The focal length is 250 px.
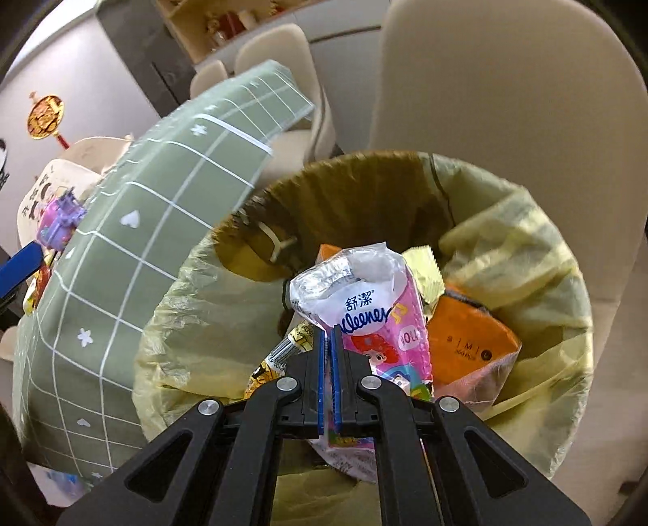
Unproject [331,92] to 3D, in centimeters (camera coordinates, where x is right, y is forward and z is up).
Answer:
(3.5, 95.6, 84.2)

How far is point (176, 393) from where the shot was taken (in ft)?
0.336

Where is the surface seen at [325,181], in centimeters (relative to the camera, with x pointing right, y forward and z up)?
(0.1, 15.4, 5.9)

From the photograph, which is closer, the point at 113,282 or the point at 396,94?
the point at 113,282

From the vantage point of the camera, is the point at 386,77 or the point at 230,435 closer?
the point at 230,435

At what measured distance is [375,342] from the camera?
0.344ft

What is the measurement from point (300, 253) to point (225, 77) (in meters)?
1.217

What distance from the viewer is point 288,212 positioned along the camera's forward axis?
0.165 m

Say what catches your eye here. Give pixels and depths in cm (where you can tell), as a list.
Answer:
- bin (539, 259): 8.1 cm
- pink tissue packet (377, 320): 10.6 cm
- orange pouch (466, 344)

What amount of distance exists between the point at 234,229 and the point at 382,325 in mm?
110

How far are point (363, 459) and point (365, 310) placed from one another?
6.9 centimetres

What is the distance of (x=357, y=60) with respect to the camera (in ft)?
2.488

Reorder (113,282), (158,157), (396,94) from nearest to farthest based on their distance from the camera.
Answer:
(113,282) → (158,157) → (396,94)

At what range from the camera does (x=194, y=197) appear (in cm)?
17.3

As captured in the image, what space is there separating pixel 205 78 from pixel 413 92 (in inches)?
49.02

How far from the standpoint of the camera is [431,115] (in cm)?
26.4

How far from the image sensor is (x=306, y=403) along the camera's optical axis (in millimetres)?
71

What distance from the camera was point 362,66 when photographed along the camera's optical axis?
0.778 metres
